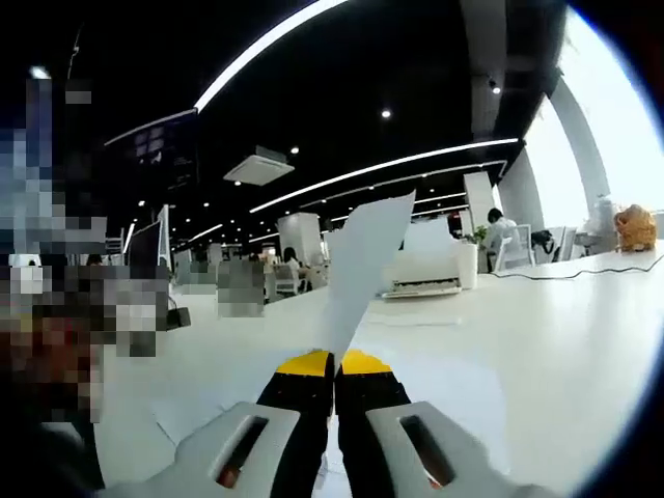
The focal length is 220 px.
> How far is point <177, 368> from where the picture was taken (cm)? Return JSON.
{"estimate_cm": 28}
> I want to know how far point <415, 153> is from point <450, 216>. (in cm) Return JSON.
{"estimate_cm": 243}
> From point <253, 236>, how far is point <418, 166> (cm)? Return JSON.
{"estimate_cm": 468}
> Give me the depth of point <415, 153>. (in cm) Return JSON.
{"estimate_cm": 382}
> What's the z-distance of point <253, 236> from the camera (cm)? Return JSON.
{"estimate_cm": 564}
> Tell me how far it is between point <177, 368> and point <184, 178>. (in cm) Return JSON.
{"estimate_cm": 71}
